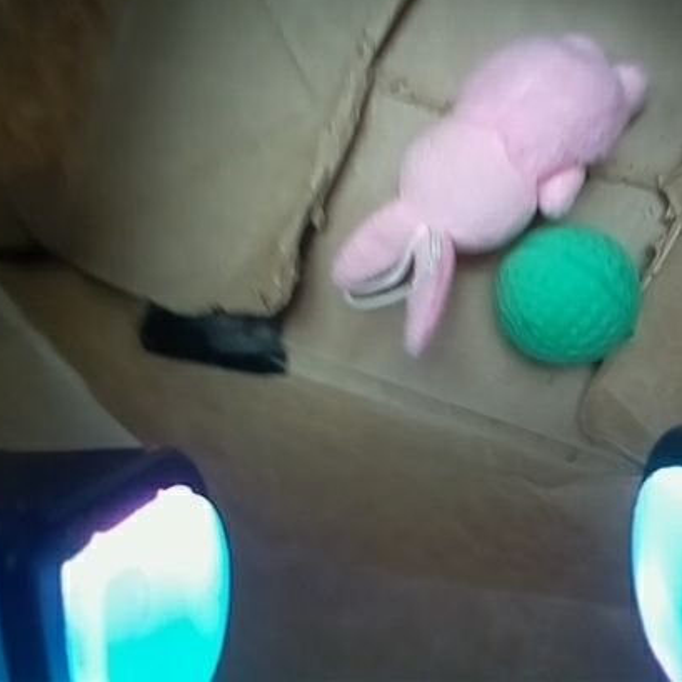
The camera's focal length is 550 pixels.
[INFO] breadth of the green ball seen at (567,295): 4 centimeters.
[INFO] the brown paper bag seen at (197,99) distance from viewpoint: 18 centimeters.
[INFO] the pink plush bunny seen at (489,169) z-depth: 14 centimeters.
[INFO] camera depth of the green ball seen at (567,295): 14 centimeters.
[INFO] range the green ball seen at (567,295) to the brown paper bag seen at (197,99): 13 centimeters.
